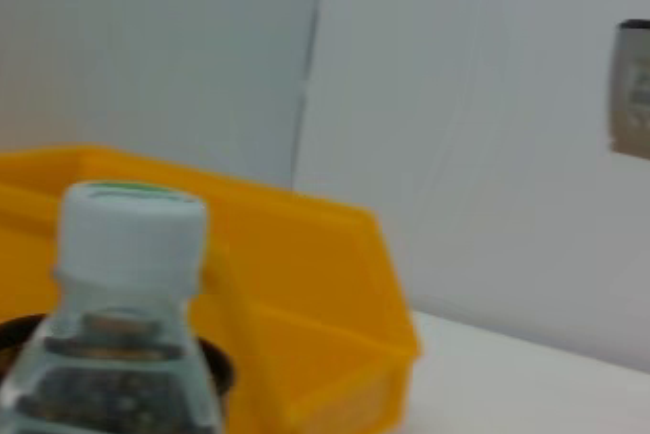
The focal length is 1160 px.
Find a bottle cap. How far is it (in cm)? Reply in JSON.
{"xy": [127, 234], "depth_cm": 23.3}
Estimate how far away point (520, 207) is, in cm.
83.1
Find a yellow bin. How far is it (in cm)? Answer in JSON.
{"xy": [303, 301], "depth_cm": 58.8}
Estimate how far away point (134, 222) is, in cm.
23.2
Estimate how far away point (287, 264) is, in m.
0.592
